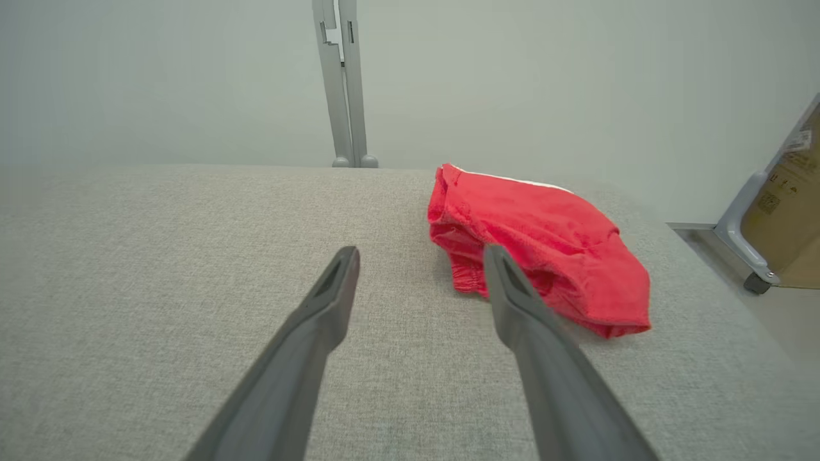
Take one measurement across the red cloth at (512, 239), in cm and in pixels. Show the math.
Actual span ≈ 14.8 cm
Endpoints: (428, 213), (649, 283)
Apparent span = √((649 - 428)² + (283 - 213)²) = 232 px
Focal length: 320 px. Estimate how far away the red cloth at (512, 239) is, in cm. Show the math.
Distance = focal length × actual span / apparent span = 320 × 14.8 / 232 = 20.4 cm
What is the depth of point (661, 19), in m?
0.524
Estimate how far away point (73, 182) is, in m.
0.347
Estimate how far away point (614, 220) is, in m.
0.316
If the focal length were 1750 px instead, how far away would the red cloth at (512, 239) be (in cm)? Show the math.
Distance = focal length × actual span / apparent span = 1750 × 14.8 / 232 = 111.6 cm
